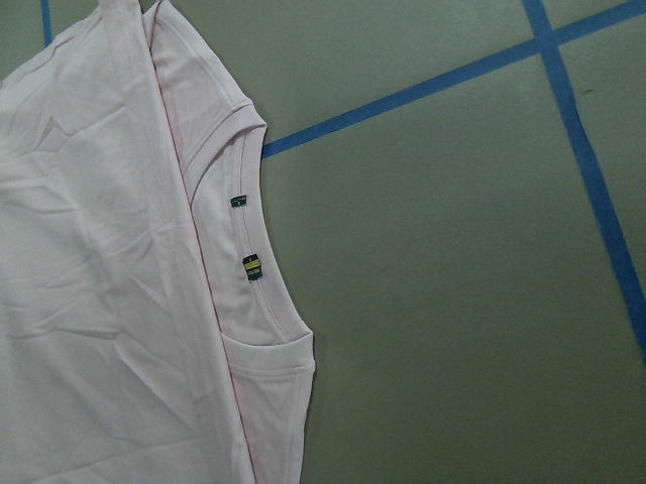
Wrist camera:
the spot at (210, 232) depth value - 35 centimetres
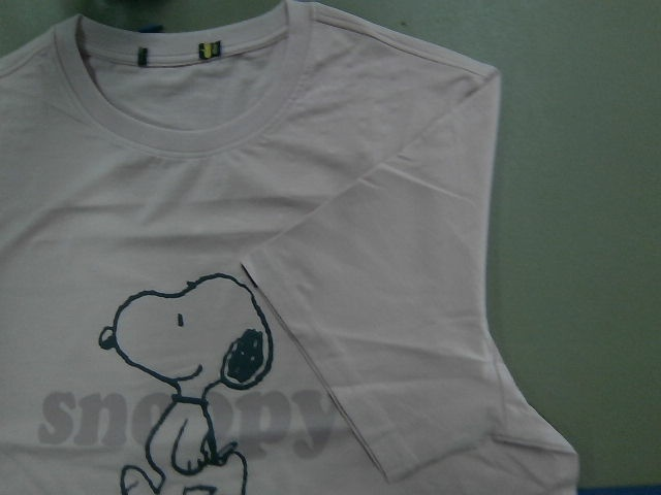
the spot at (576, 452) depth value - 30 centimetres
